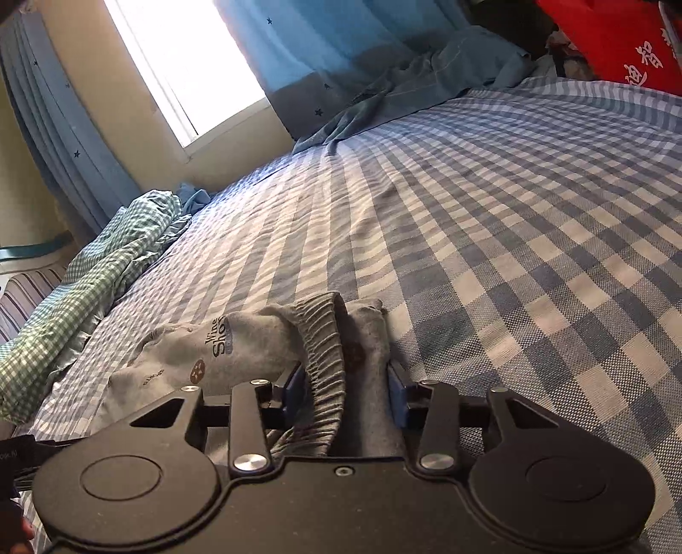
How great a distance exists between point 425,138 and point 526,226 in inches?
15.77

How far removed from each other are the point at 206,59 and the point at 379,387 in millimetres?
1608

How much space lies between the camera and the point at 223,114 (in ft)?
4.093

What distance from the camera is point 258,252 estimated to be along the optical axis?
417mm

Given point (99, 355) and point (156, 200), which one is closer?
point (99, 355)

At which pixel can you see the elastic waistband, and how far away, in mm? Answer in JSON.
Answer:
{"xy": [328, 362], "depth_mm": 138}

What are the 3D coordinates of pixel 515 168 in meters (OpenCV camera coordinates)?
(0.182, -0.134, 0.285)

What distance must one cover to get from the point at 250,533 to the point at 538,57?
1158 mm

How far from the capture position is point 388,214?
322mm

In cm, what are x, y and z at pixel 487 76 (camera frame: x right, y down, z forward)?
(44.9, -68.3, 75.8)

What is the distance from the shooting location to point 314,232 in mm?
384

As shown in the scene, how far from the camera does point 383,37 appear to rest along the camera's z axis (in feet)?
3.303

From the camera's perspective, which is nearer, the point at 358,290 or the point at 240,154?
the point at 358,290

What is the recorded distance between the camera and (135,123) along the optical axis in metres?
1.127

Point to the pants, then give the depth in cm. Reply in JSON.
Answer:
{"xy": [205, 354], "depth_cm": 19.6}

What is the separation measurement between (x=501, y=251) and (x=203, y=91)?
1.547m

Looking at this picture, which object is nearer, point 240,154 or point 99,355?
point 99,355

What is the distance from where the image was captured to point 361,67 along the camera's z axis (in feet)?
3.593

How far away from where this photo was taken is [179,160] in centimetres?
126.7
